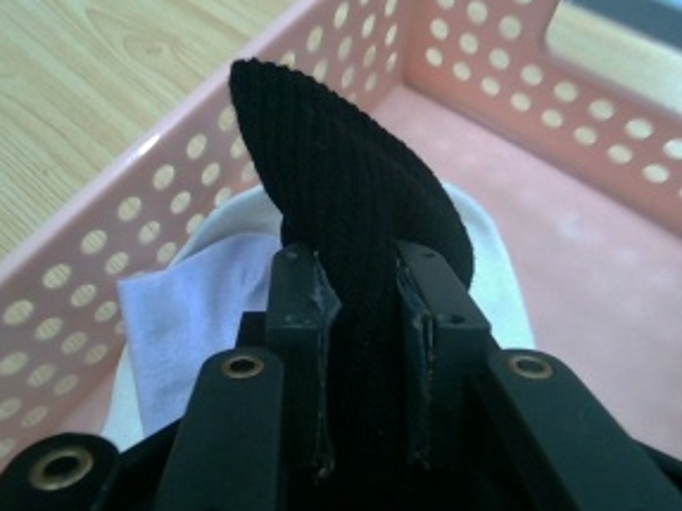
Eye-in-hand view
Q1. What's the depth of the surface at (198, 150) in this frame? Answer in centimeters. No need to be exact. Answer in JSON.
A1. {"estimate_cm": 17}

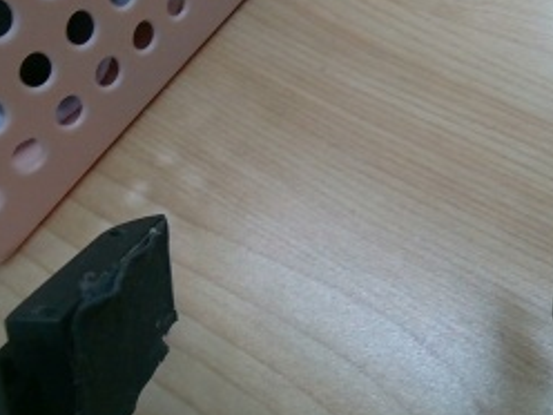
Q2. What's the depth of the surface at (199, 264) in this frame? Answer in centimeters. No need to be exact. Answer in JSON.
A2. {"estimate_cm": 13}

